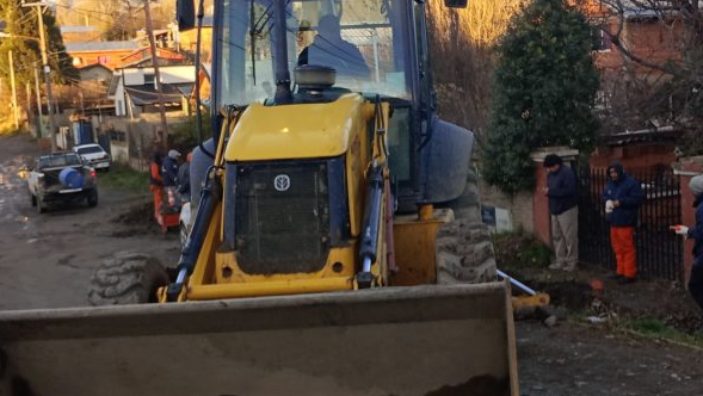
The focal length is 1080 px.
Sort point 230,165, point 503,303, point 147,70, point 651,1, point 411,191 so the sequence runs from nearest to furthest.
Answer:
point 503,303, point 230,165, point 411,191, point 651,1, point 147,70

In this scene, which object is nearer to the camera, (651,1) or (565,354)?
(565,354)

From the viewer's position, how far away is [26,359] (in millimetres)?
5926

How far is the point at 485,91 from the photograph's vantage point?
2357 cm

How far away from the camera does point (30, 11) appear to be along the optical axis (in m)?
67.1

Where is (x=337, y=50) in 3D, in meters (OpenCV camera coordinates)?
(-0.11, -1.08, 7.93)

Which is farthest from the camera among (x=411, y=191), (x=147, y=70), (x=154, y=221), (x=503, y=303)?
(x=147, y=70)

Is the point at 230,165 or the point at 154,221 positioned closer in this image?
the point at 230,165

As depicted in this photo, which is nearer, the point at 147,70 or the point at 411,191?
the point at 411,191

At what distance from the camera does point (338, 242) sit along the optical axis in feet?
21.1

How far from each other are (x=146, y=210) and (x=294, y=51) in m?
17.4

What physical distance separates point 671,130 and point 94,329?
15076 mm

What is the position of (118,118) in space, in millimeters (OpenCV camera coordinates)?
(-10716, -3655, 49753)

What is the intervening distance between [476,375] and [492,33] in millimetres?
20536

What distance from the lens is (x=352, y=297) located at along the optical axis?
5.56 meters

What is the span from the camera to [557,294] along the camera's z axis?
11.8 meters

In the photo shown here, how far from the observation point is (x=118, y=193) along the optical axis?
3399 centimetres

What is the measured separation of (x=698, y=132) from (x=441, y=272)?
37.0 feet

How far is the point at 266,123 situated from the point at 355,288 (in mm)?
1337

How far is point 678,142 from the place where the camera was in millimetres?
18729

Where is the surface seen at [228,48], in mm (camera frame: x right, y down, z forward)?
(-912, -1112, 8026)

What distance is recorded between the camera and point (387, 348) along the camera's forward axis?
18.9 ft

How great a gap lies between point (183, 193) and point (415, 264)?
4.22 meters
